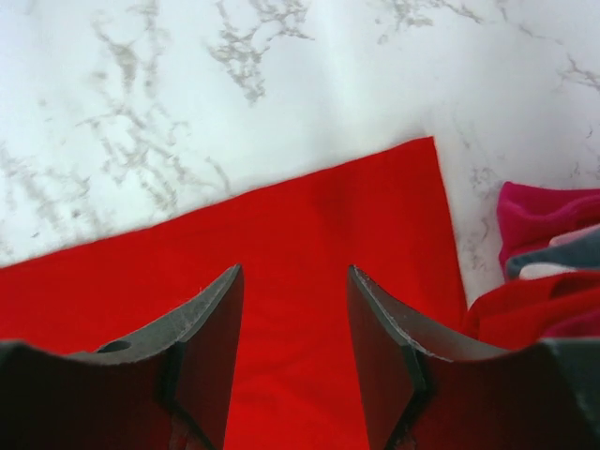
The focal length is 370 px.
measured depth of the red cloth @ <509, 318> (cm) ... 15.0
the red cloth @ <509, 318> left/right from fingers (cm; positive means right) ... 8.9
